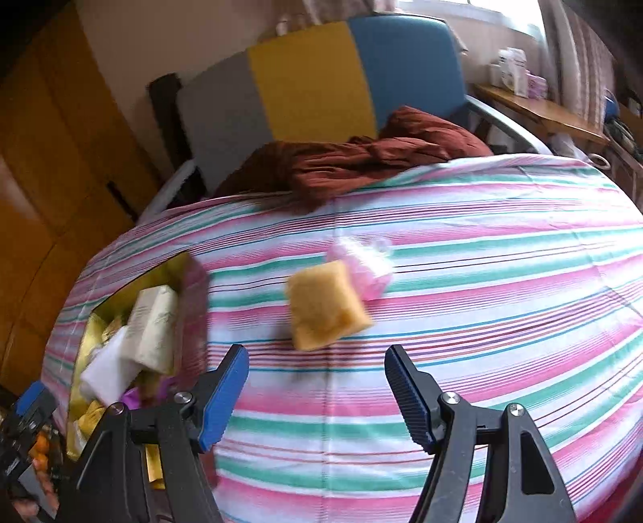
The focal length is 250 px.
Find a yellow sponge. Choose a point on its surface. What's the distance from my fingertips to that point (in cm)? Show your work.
Where the fingertips would meet: at (318, 349), depth ≈ 12.9 cm
Yellow sponge: at (326, 309), depth ≈ 19.2 cm
Forward = object depth - fingertip depth = 19.2 - 12.9 = 6.3 cm
Right of the fingertips ≈ 0.7 cm
Down from the fingertips ≈ -1.5 cm
Straight-line distance = sqrt(forward^2 + right^2 + down^2) = sqrt(6.3^2 + 0.7^2 + (-1.5)^2) = 6.5 cm
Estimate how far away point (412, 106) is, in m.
0.65
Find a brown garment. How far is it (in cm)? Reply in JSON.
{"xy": [320, 171], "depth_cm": 32.9}
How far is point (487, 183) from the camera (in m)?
0.29
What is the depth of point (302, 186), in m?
0.33
